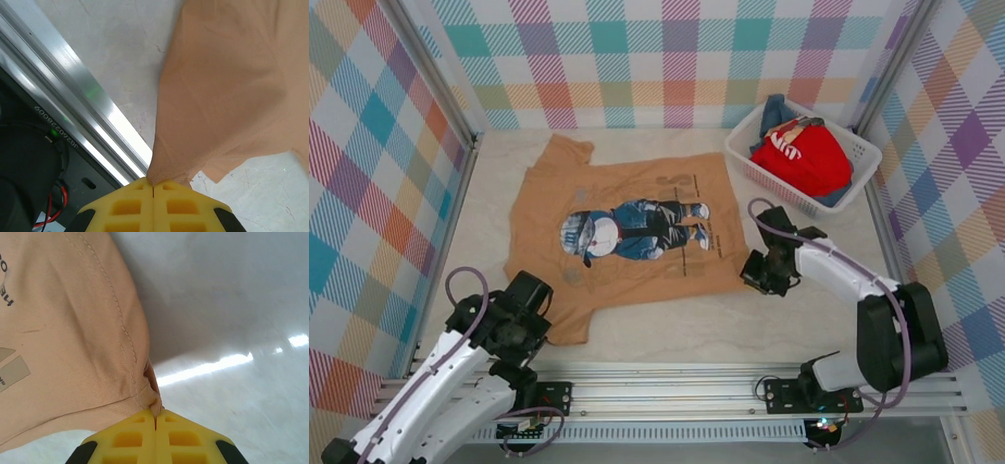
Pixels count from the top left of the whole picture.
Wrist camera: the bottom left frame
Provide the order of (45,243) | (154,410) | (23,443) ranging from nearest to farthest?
(154,410)
(45,243)
(23,443)

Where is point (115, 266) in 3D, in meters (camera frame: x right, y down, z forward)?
(-0.020, -0.045, 0.104)

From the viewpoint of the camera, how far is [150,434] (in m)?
0.067

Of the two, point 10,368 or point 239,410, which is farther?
point 10,368

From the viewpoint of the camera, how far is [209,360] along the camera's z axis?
113mm

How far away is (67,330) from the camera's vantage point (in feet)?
0.429

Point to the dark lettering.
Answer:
[5,298]

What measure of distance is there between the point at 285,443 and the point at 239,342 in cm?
7.9

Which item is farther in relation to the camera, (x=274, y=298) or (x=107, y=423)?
(x=107, y=423)

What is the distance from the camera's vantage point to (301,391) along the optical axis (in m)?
0.106

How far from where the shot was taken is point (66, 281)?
4.65 inches

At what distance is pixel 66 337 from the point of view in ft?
0.439

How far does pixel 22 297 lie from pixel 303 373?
180mm

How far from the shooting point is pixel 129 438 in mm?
71

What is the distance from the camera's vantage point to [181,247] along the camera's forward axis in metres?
0.092

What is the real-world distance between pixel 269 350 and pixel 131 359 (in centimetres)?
8.2

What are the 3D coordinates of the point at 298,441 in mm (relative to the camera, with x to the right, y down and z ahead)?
(93, 59, 120)

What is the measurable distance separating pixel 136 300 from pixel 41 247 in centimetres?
6.6
